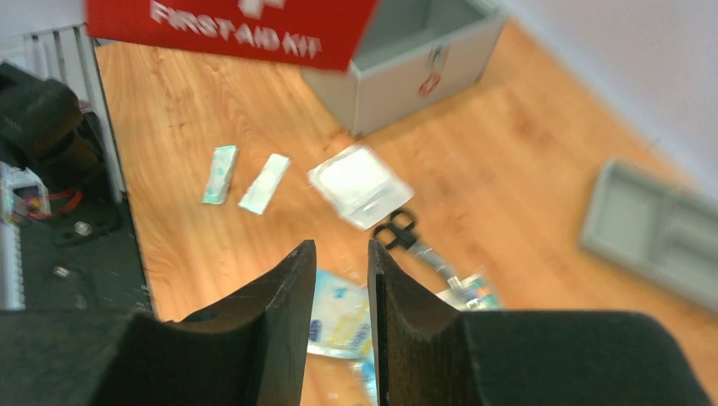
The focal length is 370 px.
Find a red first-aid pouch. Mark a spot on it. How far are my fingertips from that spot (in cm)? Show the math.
Where the fingertips would meet: pixel (341, 248), depth ≈ 14.9 cm
Red first-aid pouch: pixel (305, 33), depth ≈ 26.1 cm
Forward = object depth - fingertip depth = 26.1 - 14.9 = 11.2 cm
Right of the fingertips ≈ -3.0 cm
Down from the fingertips ≈ -14.0 cm
Distance = sqrt(forward^2 + right^2 + down^2) = sqrt(11.2^2 + (-3.0)^2 + (-14.0)^2) = 18.2 cm
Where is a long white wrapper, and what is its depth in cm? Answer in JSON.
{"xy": [260, 192], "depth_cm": 46.5}
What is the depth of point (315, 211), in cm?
45.8
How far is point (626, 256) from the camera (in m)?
0.412
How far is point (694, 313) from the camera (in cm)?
41.9
